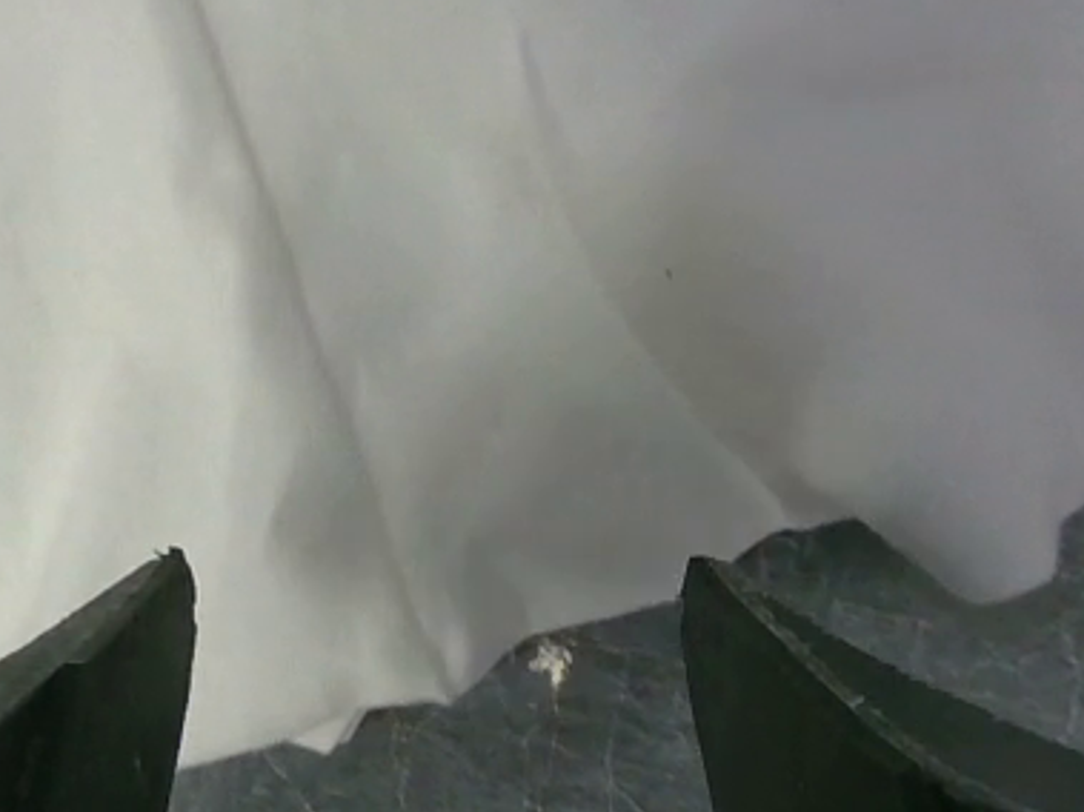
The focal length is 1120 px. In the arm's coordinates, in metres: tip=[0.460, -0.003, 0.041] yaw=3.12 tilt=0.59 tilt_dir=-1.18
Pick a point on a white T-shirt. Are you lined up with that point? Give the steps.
White T-shirt: at (447, 187)
Where the gripper would land: (484, 511)
Error right in the picture ≈ -0.005 m
Error up in the picture ≈ 0.049 m
Picture right, in the arm's axes = (cos(yaw), sin(yaw)) = (cos(3.12), sin(3.12)) = (-1.000, 0.022)
Picture up, in the arm's axes = (-sin(yaw), cos(yaw)) = (-0.022, -1.000)
Move = error right × picture right + error up × picture up = -0.005 × (-1.000, 0.022) + 0.049 × (-0.022, -1.000) = (0.004, -0.049) m
Goal = tip + move = (0.460, -0.003) + (0.004, -0.049) = (0.464, -0.052) m
Distance to move = √(0.004² + (-0.049)²) = 0.049 m
Lined up (within 0.02 m)? 0.049 ≥ 0.02, so no
